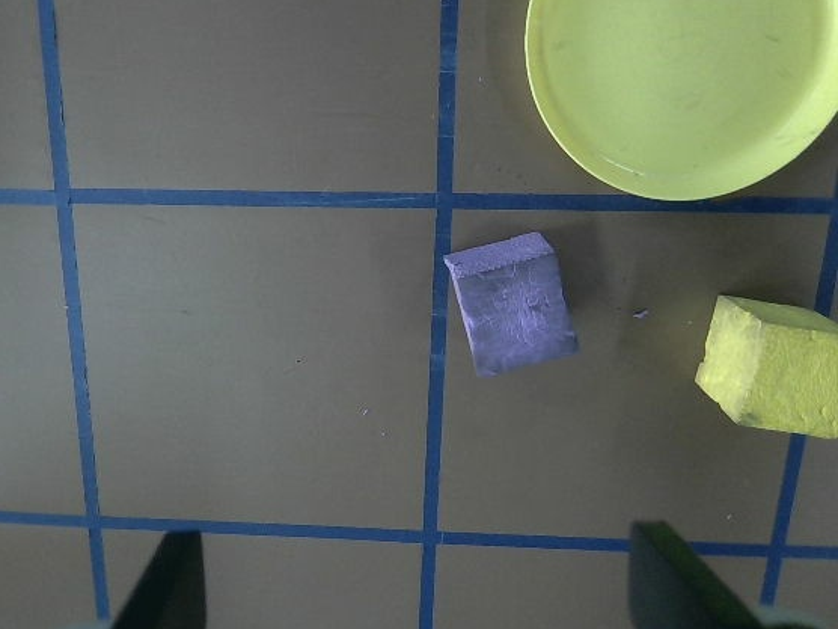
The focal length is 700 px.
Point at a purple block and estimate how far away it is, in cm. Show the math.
Location: (511, 306)
Endpoints: (496, 242), (530, 364)
Size in the image = sqrt((530 - 496)**2 + (364 - 242)**2) = 127 px
Real size ~ 7.7 cm
Distance from the camera = focal length * real size / size in the image = 700 * 7.7 / 127 = 42.4 cm
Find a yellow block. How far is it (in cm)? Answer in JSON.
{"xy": [773, 367], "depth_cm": 38.5}
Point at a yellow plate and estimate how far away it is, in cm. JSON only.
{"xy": [688, 50], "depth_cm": 40.0}
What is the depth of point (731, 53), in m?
0.40
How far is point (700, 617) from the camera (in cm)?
11.5
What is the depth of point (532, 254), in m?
0.39
